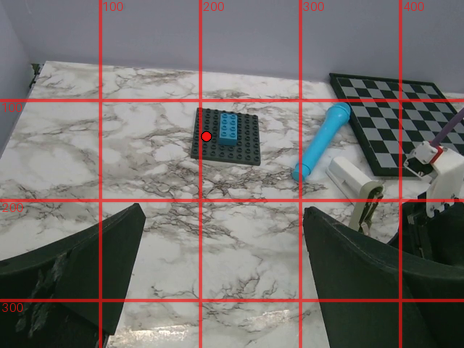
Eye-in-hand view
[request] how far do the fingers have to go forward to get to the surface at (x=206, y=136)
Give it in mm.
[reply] 322 mm
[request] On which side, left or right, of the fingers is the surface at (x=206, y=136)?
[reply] left
